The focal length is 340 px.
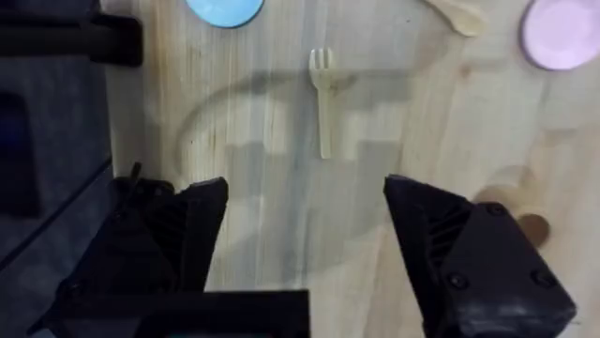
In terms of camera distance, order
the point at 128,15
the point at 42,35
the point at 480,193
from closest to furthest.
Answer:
the point at 42,35
the point at 128,15
the point at 480,193

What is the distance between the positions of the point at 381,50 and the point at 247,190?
0.673 feet

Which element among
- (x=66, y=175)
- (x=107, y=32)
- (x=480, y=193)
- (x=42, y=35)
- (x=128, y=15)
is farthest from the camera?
(x=66, y=175)

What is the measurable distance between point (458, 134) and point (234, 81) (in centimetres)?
24.0

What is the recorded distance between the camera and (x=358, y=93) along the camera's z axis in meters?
0.352

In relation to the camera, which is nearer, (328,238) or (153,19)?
(153,19)

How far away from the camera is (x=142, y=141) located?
37.7cm

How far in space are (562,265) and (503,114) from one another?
7.82 inches

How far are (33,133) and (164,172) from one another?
3.849 ft

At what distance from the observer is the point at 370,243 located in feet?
1.317

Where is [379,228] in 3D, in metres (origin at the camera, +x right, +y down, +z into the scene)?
(0.087, 0.074, 0.395)

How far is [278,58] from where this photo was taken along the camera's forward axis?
345 mm

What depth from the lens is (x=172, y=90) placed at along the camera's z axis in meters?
0.359

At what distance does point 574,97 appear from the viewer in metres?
0.345

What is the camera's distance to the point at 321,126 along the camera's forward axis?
36.3cm

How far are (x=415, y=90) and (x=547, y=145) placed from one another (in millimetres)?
152

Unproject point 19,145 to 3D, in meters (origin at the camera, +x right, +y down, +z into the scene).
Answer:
(-1.029, -0.069, 1.237)

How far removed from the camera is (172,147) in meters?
0.377

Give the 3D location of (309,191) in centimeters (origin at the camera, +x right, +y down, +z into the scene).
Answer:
(0.6, 3.0, 38.5)

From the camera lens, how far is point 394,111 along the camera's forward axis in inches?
14.01

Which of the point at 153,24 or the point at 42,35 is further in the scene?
the point at 153,24

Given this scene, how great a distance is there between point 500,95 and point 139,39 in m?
0.367
